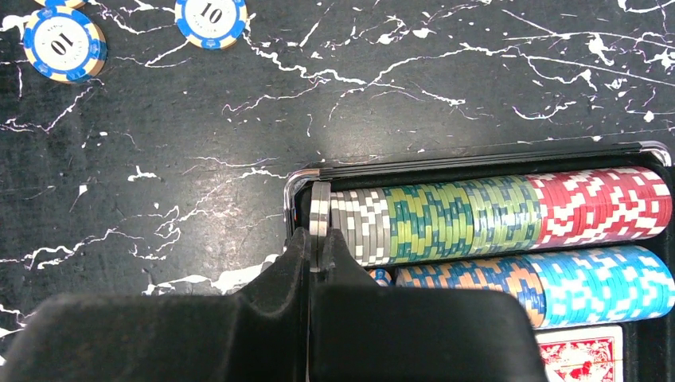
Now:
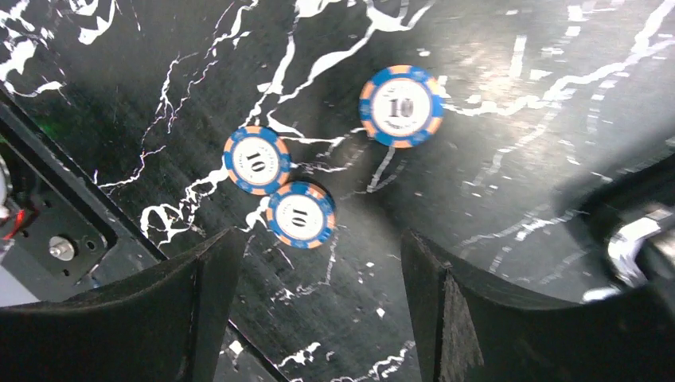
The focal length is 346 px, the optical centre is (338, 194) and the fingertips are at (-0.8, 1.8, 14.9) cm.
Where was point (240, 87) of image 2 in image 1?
out of view
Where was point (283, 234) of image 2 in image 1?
[33, 49]
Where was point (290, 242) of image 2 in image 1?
[35, 61]
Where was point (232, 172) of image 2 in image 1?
out of view
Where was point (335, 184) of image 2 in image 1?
[119, 42]
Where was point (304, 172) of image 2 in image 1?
[98, 13]
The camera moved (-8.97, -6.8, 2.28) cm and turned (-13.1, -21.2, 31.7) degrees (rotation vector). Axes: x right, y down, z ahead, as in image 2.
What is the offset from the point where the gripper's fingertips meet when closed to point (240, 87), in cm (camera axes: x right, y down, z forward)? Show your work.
In image 1: out of view, so can't triangulate
Depth ≈ 18.6 cm
Right of the camera = (x − centre x) × depth / focal length = (240 − 338) × 18.6 / 346 = -5.3 cm
Down from the camera = (y − centre y) × depth / focal length = (87 − 194) × 18.6 / 346 = -5.8 cm
Offset = (right, down, depth) − fingertips = (-5.3, -5.8, 18.6) − (-0.8, 1.8, 14.9) = (-4.5, -7.6, 3.7) cm
Is that point where the fingertips would close? no
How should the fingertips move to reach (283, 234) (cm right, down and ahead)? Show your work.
In image 1: (33, 49)
Lens distortion: small
Without the rotation = (33, 49) rotated by (13.1, 21.2, -31.7) degrees = (154, 125)
Shift in x = 154 − 283 = -129 px
Pixels from centre = 154 − 338 = -184 px
Depth = (focal length × move right − pixels from centre × move ahead) / shift = (346 × (-8.97) − (-184) × 2.28) / (-129) = (-3103.62 − (-419.52)) / (-129) = -2684.1 / (-129) = 20.8 cm
Right of the camera = (x − centre x) × depth / focal length = (283 − 338) × 20.8 / 346 = -3.3 cm
Down from the camera = (y − centre y) × depth / focal length = (234 − 194) × 20.8 / 346 = 2.4 cm
Offset = (right, down, depth) − fingertips = (-3.3, 2.4, 20.8) − (-0.8, 1.8, 14.9) = (-2.5, 0.6, 5.9) cm
Is that point where the fingertips would close? no
